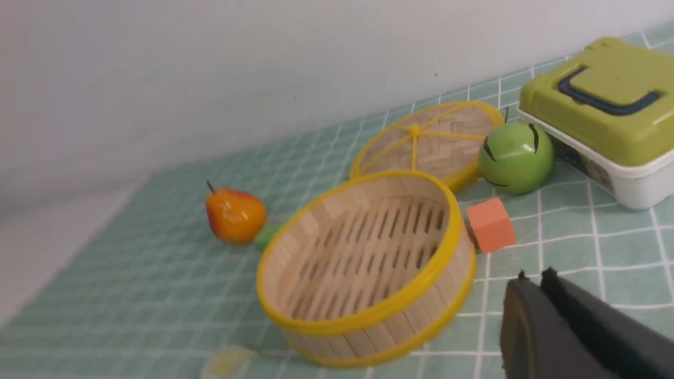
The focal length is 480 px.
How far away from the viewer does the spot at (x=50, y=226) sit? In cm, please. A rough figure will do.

125 centimetres

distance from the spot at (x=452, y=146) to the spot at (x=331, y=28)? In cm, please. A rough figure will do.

31 centimetres

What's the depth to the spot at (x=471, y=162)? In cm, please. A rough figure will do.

56 centimetres

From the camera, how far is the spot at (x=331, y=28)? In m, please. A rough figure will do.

0.77 metres

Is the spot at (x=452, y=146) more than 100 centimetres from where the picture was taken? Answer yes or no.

No

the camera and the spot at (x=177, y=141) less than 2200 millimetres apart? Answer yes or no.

Yes

